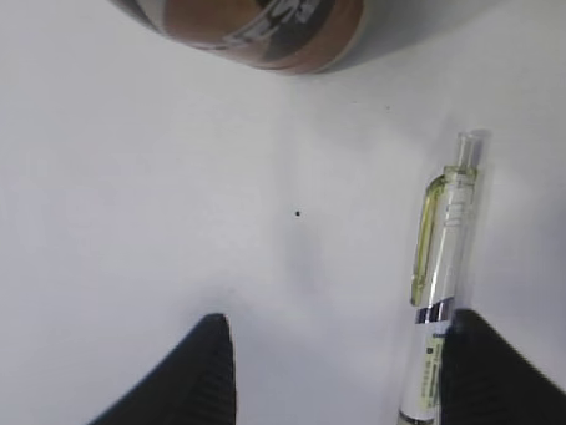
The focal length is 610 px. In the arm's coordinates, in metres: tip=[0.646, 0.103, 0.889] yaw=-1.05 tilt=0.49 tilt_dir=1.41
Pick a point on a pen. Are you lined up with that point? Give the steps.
Pen: pixel (446, 212)
Spot straight below the gripper: (429, 245)
Offset right in the picture ≈ 0.005 m
Offset up in the picture ≈ 0.011 m
Picture right, in the arm's axes = (cos(yaw), sin(yaw)) = (cos(-1.05), sin(-1.05)) = (0.498, -0.867)
Picture up, in the arm's axes = (-sin(yaw), cos(yaw)) = (0.867, 0.498)
Move = offset right × picture right + offset up × picture up = 0.005 × (0.498, -0.867) + 0.011 × (0.867, 0.498) = (0.012, 0.001) m
Goal = tip + move = (0.646, 0.103) + (0.012, 0.001) = (0.658, 0.104) m
Distance to move = √(0.012² + 0.001²) = 0.012 m
Lined up (within 0.02 m)? 0.012 < 0.02, so yes
